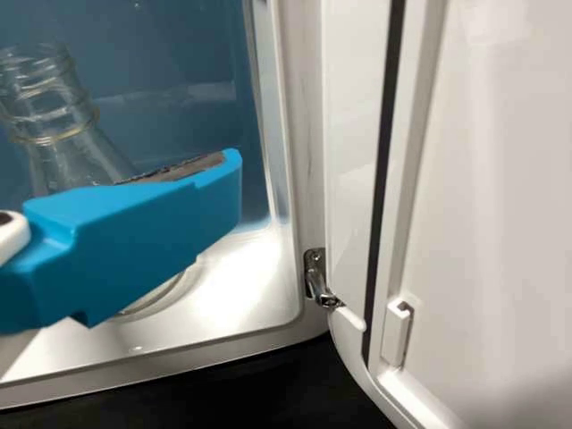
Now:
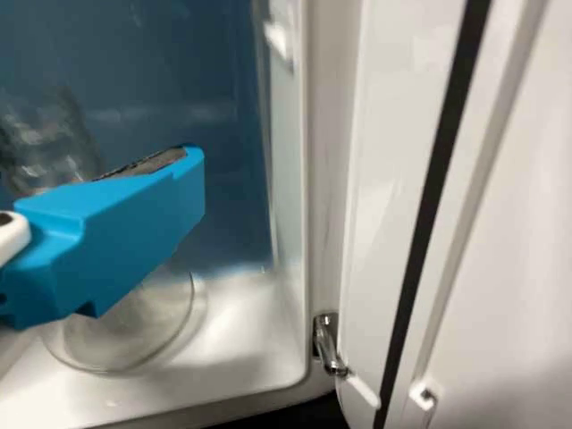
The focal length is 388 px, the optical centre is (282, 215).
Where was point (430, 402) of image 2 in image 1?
[406, 312]
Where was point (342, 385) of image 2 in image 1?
[332, 315]
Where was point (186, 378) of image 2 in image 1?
[189, 320]
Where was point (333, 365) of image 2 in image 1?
[323, 295]
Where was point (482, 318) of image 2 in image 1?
[442, 220]
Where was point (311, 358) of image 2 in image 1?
[304, 297]
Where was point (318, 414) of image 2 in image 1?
[314, 351]
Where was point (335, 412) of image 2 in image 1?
[330, 349]
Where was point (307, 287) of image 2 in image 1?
[294, 224]
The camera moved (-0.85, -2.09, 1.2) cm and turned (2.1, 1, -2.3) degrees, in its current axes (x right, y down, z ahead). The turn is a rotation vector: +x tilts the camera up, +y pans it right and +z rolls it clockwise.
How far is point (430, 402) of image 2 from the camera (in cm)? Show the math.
In image 1: (406, 312)
Lens distortion: small
Without the rotation = (406, 312) rotated by (-2.1, -1, 2.3) degrees = (396, 331)
Parallax in y = 331 - 402 = -71 px
Pixels from centre = 331 - 215 = 116 px
Depth = (focal length * move down - pixels from centre * move ahead) / parallax = (388 * (-2.09) - 116 * 1.2) / (-71) = (-810.92 - 139.2) / (-71) = -950.12 / (-71) = 13.4 cm
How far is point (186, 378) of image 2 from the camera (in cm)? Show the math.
In image 1: (189, 320)
Lens distortion: small
Without the rotation = (189, 320) rotated by (-2.1, -1, 2.3) degrees = (176, 332)
Parallax in y = 332 - 378 = -46 px
Pixels from centre = 332 - 215 = 117 px
Depth = (focal length * move down - pixels from centre * move ahead) / parallax = (388 * (-2.09) - 117 * 1.2) / (-46) = (-810.92 - 140.4) / (-46) = -951.32 / (-46) = 20.7 cm
